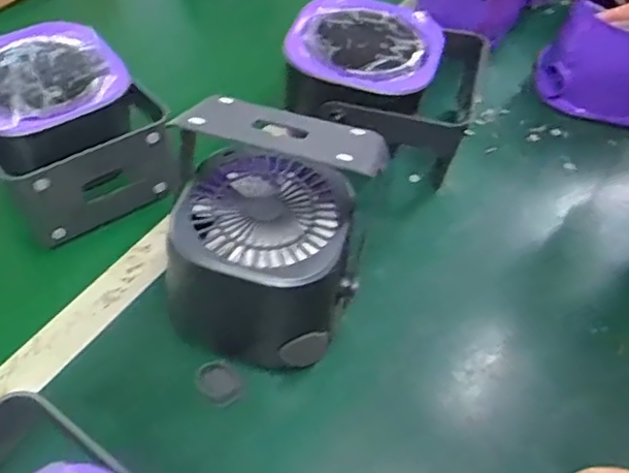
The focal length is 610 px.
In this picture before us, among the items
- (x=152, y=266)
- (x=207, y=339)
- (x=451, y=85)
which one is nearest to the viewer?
(x=207, y=339)

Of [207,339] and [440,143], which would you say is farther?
[440,143]

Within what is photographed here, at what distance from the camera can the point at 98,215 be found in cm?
54.2

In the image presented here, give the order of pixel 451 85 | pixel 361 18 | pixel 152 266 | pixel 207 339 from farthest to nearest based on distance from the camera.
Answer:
pixel 451 85
pixel 361 18
pixel 152 266
pixel 207 339

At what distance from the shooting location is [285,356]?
470mm

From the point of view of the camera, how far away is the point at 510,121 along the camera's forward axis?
0.690 meters

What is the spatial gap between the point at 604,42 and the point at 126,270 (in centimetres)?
54.0

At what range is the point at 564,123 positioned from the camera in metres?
0.698

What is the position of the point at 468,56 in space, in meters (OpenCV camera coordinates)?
(0.155, -0.183, 0.647)

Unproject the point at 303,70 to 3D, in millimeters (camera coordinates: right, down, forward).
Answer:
(-11, -149, 558)

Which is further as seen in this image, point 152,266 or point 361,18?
point 361,18

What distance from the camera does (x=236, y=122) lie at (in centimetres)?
41.9

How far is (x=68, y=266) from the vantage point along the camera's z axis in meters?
0.802

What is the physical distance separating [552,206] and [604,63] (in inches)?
6.63

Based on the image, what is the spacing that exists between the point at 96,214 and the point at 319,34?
266 millimetres

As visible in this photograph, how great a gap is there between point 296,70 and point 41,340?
0.324 metres

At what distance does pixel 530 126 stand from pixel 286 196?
35.0 cm

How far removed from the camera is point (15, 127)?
496mm

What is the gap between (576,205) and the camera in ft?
2.156

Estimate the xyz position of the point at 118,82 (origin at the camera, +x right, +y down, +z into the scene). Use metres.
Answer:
(-0.176, -0.138, 0.540)

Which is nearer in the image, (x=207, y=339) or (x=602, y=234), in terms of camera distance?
(x=207, y=339)

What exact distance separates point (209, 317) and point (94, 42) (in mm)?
290

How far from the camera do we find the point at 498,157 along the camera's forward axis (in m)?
0.666
